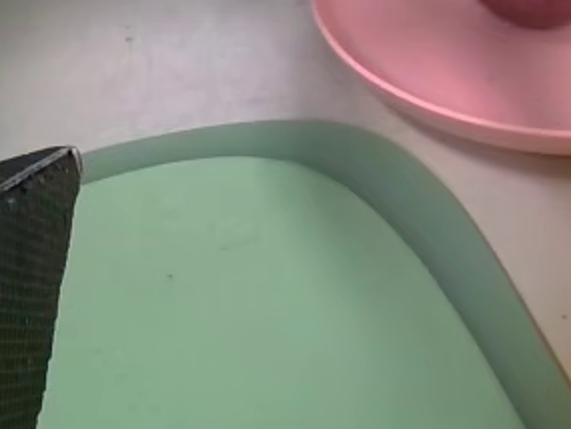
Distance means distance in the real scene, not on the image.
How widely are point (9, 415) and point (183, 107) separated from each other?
249 millimetres

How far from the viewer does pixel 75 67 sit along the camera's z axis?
1.126 feet

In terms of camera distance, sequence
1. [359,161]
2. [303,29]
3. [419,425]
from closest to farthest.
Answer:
1. [419,425]
2. [359,161]
3. [303,29]

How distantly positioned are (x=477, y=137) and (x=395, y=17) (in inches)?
3.58

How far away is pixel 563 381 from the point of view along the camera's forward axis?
22.4cm

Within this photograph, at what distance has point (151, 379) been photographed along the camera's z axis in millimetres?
237

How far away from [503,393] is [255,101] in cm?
14.8

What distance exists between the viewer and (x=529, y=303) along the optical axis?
24.1 cm

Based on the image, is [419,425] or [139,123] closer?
[419,425]

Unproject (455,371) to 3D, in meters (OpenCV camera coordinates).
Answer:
(0.048, 0.043, 0.228)

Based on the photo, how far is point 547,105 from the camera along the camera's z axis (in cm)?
28.9

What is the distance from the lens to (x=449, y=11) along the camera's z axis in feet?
1.092

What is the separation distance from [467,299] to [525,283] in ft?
0.062

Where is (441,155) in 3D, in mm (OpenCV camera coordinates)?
(56, -22, 283)

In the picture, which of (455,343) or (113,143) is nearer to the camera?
(455,343)

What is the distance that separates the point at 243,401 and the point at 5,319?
16.0 centimetres

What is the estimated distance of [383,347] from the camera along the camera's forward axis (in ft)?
0.775

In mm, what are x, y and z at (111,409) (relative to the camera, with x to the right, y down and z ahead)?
(-50, 55, 232)

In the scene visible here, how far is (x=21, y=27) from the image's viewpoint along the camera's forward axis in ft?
1.211

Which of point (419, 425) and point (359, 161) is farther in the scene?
point (359, 161)

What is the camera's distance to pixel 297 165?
0.286 meters

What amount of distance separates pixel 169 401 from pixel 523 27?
0.201 meters

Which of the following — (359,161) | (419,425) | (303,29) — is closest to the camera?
(419,425)
